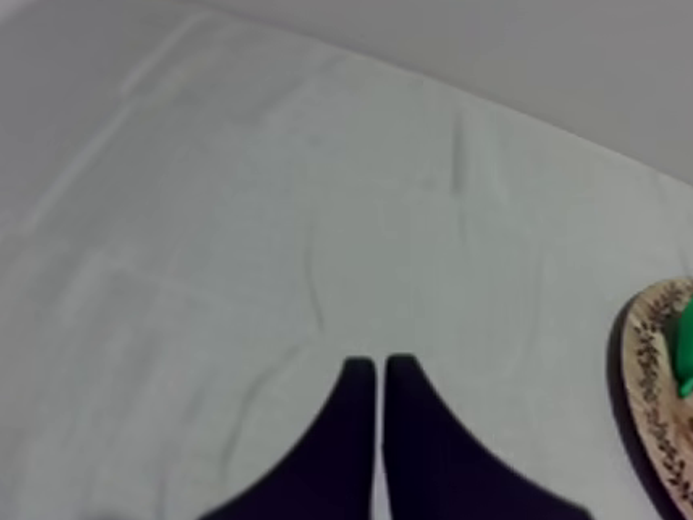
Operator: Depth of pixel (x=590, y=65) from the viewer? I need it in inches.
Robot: about 24.1 inches
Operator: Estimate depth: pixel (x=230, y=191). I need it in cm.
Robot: about 44.7 centimetres
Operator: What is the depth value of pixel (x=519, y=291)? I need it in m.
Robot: about 0.445 metres
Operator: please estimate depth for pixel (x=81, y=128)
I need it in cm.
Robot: about 45.8 centimetres
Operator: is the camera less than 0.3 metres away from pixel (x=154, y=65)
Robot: no
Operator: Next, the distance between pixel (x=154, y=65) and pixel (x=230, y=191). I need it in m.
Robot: about 0.189 metres
